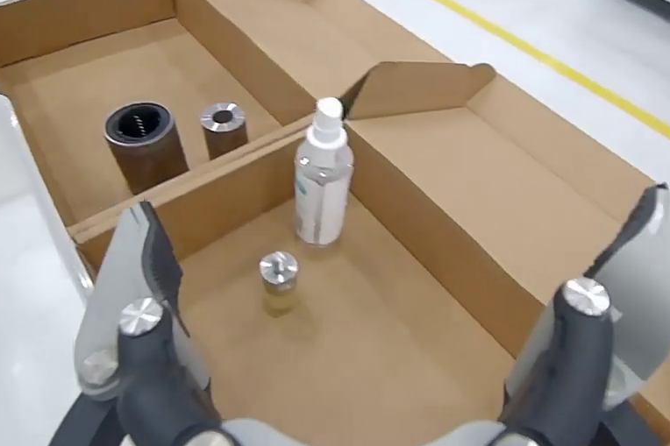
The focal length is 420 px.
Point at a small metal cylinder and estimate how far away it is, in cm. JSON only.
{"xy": [226, 128], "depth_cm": 36.3}
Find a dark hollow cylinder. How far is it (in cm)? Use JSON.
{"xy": [139, 142], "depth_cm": 30.5}
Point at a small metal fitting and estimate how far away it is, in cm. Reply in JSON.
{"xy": [281, 279], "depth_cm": 28.9}
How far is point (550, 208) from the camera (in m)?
0.387
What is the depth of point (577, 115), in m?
1.648
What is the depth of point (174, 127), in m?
0.323
